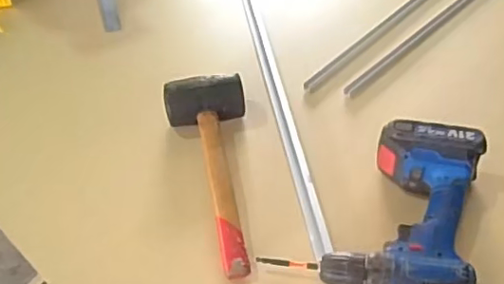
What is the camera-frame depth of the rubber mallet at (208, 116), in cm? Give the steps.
Edges: (217, 75), (230, 280)
True size across the line of sight ~ 25.8 cm
Apparent size = sqrt((230 - 217)**2 + (280 - 75)**2) = 205 px
Focal length ~ 580 px
Depth = focal length * true size / apparent size = 580 * 25.8 / 205 = 73.0 cm
